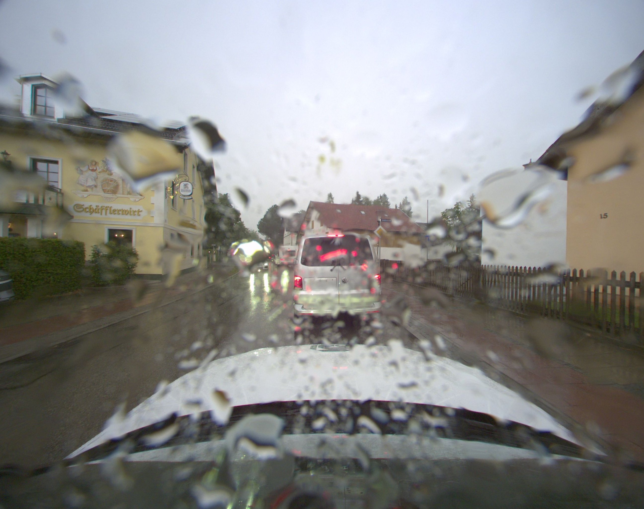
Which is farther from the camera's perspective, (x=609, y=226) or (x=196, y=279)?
(x=196, y=279)

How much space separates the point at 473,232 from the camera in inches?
787

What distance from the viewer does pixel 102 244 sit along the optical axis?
37.5ft

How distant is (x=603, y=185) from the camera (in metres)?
6.14

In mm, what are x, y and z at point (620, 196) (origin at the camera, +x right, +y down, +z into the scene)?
(7126, -1359, 5841)

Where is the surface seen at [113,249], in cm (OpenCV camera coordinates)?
(-882, -14, 1000)

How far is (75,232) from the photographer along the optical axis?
36.5ft

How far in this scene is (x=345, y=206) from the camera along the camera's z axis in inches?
1484

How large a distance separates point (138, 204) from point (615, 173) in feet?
57.1

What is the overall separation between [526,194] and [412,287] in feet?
44.4

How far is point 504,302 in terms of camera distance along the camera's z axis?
5.81m

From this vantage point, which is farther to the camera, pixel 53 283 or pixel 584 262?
pixel 53 283

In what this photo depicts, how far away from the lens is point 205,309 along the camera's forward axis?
6.95m

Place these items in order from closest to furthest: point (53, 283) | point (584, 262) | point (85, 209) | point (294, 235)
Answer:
point (584, 262)
point (53, 283)
point (85, 209)
point (294, 235)

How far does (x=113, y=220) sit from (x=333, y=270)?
493 inches

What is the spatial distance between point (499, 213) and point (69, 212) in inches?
1027

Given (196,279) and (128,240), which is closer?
(128,240)

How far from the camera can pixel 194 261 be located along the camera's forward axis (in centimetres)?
1961

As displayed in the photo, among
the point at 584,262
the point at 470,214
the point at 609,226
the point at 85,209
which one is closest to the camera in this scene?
the point at 609,226

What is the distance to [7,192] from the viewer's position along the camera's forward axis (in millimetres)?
9361

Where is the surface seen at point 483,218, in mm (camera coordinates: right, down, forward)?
(12588, -2724, 19273)

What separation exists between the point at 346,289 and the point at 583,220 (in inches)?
272

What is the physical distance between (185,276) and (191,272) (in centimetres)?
342
